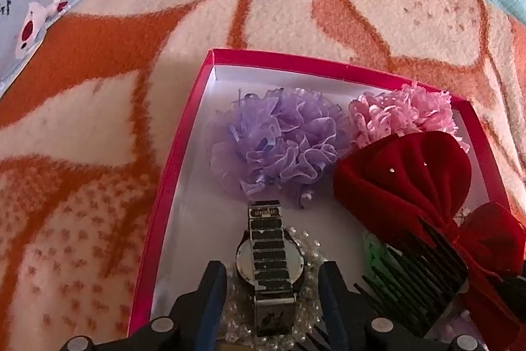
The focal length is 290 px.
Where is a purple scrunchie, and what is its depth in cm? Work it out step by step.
Pixel: (281, 149)
Endpoints: (212, 134), (344, 153)
Size in pixels = sqrt((344 - 212)^2 + (153 - 134)^2) = 133 px
Physical size: about 6.7 cm
Distance from the camera = focal length * physical size / size in pixels = 290 * 6.7 / 133 = 14.6 cm
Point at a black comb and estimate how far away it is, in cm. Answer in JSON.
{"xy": [414, 287], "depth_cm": 11.7}
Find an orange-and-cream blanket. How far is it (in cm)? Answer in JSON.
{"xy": [72, 178], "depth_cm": 15.5}
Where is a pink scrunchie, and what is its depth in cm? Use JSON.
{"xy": [400, 111], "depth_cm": 15.8}
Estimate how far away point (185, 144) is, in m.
0.156
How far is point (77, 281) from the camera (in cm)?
12.8
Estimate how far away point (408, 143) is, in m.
0.143
